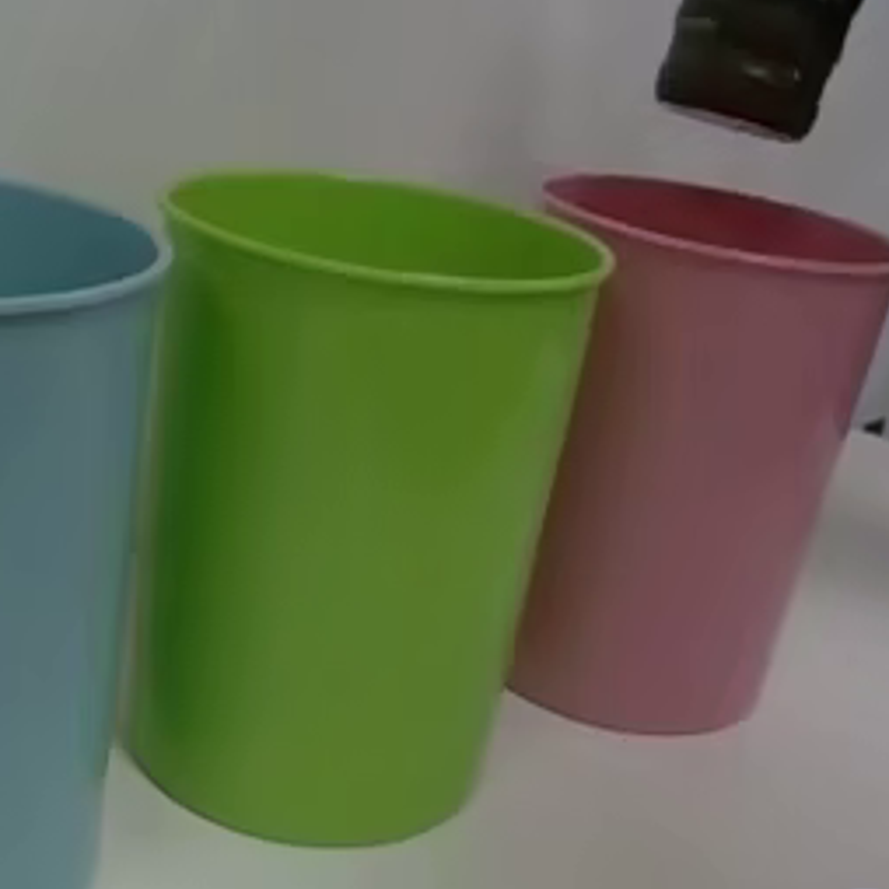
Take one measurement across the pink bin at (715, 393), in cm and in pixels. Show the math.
Physical size ≈ 25.6 cm
Edge pixels: (661, 734), (728, 192)
Apparent size = √((728 - 661)² + (734 - 192)²) = 546 px
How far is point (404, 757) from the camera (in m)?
0.48
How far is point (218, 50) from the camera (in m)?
0.59
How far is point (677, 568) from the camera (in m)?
0.55
